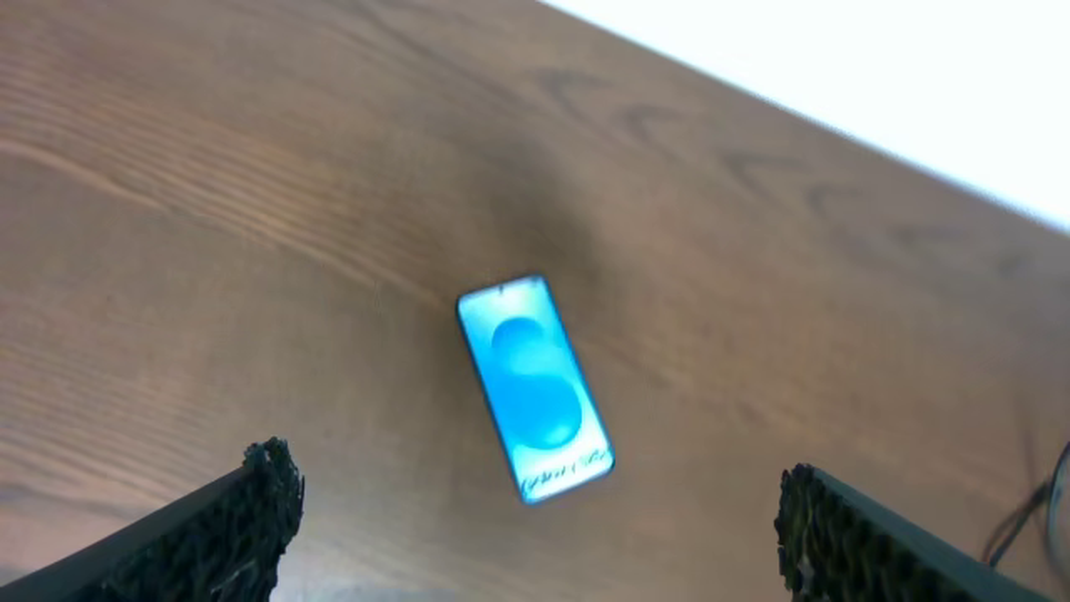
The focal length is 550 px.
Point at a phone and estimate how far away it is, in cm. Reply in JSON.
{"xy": [547, 420], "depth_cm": 39.5}
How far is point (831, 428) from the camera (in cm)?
46.1
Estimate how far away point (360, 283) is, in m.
0.40
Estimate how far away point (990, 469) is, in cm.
48.7
